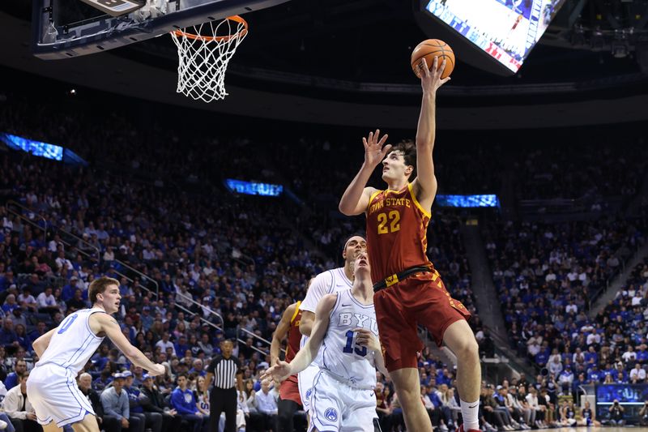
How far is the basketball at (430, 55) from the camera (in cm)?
581.6
